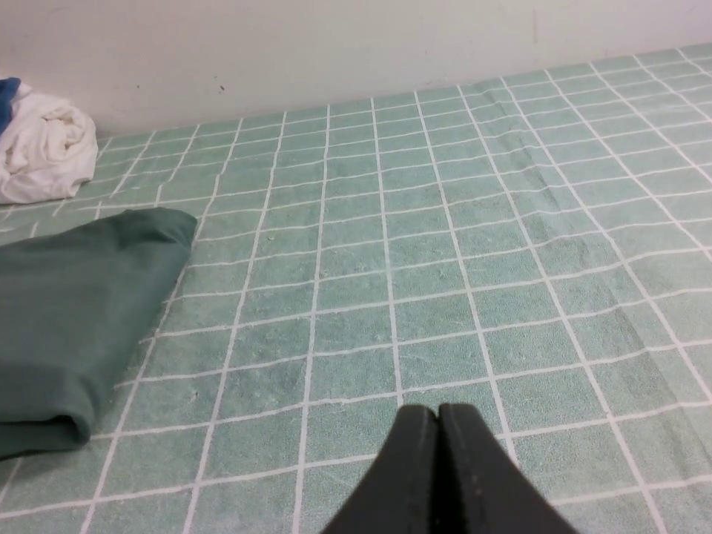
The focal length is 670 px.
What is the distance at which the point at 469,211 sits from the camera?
0.49 m

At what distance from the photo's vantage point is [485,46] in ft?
2.40

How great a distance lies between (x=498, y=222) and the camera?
0.47 m

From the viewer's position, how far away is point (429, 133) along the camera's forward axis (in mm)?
638

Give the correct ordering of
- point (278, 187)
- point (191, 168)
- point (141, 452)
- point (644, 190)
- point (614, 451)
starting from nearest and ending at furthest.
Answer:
point (614, 451), point (141, 452), point (644, 190), point (278, 187), point (191, 168)

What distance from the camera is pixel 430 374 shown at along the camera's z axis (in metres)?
0.35

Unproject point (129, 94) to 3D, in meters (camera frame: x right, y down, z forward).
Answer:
(-0.246, -0.188, 0.767)

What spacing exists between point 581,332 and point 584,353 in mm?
18

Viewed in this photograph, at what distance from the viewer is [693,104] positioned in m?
0.59

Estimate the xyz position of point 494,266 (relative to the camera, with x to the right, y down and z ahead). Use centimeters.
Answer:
(8.9, 0.0, 42.7)

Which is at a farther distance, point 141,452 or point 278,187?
point 278,187

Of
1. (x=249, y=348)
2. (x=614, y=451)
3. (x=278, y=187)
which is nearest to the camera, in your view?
(x=614, y=451)

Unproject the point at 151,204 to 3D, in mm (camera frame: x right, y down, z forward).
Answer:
(-176, -54, 604)

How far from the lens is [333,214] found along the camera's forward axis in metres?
0.53

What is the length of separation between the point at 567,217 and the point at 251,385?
0.806 ft

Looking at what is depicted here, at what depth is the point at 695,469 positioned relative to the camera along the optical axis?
27.1 centimetres

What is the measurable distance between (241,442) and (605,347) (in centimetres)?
19.2

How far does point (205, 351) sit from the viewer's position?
404mm

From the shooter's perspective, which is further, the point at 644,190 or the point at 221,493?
the point at 644,190

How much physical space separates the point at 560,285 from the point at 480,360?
8.1 cm

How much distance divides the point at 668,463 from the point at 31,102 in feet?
2.25

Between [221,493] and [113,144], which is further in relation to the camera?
[113,144]

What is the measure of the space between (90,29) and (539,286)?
56.6cm
